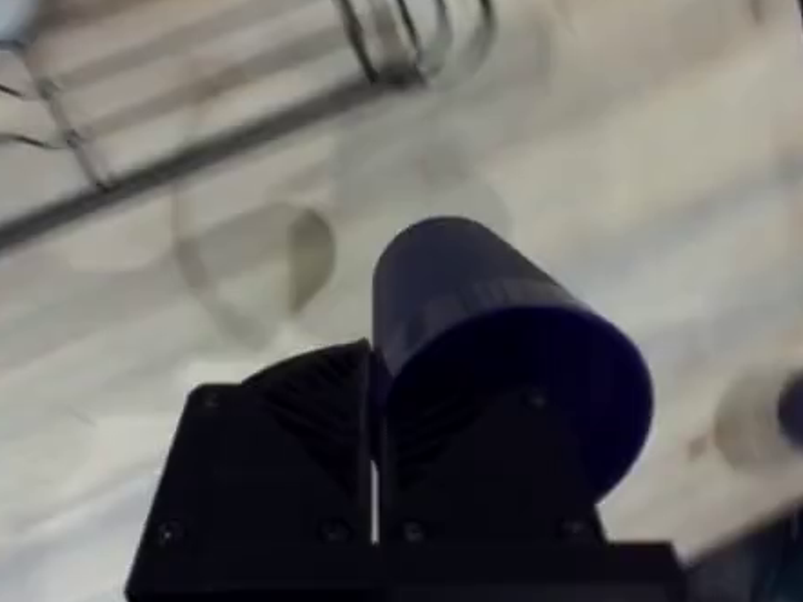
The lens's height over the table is 0.40 m.
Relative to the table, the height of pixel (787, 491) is 0.00 m.
